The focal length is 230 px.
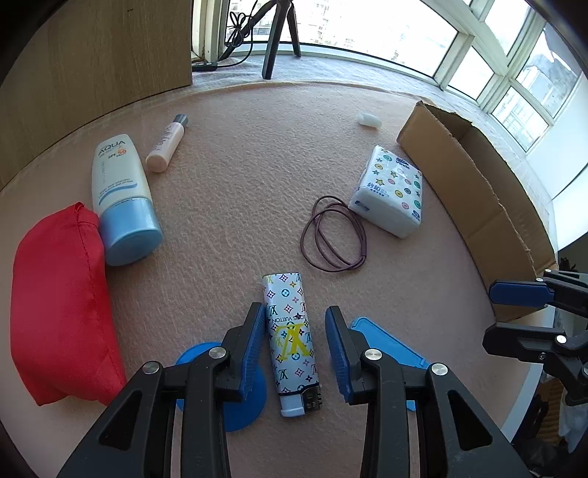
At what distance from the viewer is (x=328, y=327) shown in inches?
4.38

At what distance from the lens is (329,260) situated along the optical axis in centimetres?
15.1

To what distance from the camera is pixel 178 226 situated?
142mm

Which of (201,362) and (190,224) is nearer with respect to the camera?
(201,362)

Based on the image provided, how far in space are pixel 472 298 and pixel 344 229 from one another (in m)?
0.145

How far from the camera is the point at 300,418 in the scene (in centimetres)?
10.3

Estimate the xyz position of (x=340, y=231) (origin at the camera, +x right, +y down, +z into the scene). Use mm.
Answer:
(34, -14, 165)

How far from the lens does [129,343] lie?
101 millimetres

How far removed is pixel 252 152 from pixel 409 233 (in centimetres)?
15.0

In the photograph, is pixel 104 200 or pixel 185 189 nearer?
pixel 104 200

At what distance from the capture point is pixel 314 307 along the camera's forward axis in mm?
135

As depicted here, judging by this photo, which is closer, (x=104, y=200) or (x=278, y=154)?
(x=104, y=200)

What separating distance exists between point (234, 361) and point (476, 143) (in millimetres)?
422

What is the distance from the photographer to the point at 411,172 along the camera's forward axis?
0.577 feet

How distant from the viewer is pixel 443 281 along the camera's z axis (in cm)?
16.4

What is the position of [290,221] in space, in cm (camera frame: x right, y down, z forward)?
(-0.4, -2.0, 16.0)

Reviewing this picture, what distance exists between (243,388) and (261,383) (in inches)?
1.54
